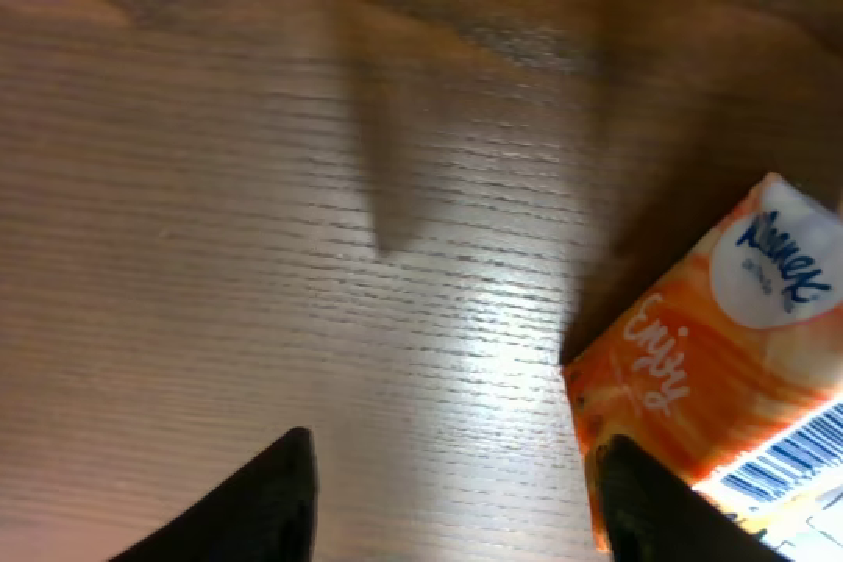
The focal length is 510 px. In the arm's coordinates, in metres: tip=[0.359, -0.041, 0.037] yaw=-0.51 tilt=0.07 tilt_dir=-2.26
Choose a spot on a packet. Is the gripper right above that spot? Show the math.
Packet: at (768, 372)
Spot straight below the gripper: (462, 316)
Gap right in the picture ≈ 0.052 m
Gap up in the picture ≈ 0.021 m (measured in the arm's xy plane; from this camera angle, the point appears below the landing spot)
Picture right, in the arm's axes = (cos(yaw), sin(yaw)) = (cos(-0.51), sin(-0.51)) = (0.873, -0.488)
Picture up, in the arm's axes = (-sin(yaw), cos(yaw)) = (0.488, 0.873)
Move = gap right * picture right + gap up * picture up = 0.052 * (0.873, -0.488) + 0.021 * (0.488, 0.873) = (0.056, -0.007) m
New position = tip + move = (0.359, -0.041) + (0.056, -0.007) = (0.415, -0.048) m
Distance to move = sqrt(0.056^2 + (-0.007)^2) = 0.056 m
Lined up (within 0.02 m)? 0.056 >= 0.02, so no
